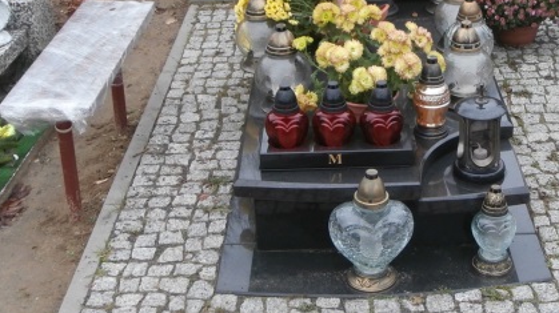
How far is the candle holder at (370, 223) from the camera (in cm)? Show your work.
Edge pixels: (370, 168), (370, 293)
Actual size ≈ 33.2 cm
Size in pixels = 293 − 168 = 125 px
Focal length ≈ 940 px
Depth = focal length × actual size / size in pixels = 940 × 33.2 / 125 = 249.7 cm
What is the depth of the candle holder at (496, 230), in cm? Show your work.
Edge pixels: (493, 184), (493, 276)
Actual size ≈ 26.2 cm
Size in pixels = 276 − 184 = 92 px
Depth = focal length × actual size / size in pixels = 940 × 26.2 / 92 = 267.7 cm
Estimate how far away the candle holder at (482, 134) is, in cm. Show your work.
Edge pixels: (480, 86), (478, 182)
Actual size ≈ 27.3 cm
Size in pixels = √((480 − 478)² + (182 − 86)²) = 96 px
Depth = focal length × actual size / size in pixels = 940 × 27.3 / 96 = 267.3 cm
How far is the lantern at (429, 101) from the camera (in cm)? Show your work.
Edge pixels: (431, 53), (431, 138)
Actual size ≈ 25.0 cm
Size in pixels = 138 − 53 = 85 px
Depth = focal length × actual size / size in pixels = 940 × 25.0 / 85 = 276.5 cm
